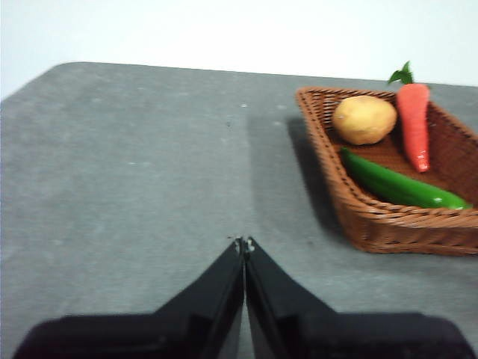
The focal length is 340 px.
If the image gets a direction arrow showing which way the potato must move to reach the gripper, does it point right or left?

Left

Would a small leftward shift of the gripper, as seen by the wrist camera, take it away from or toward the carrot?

Away from

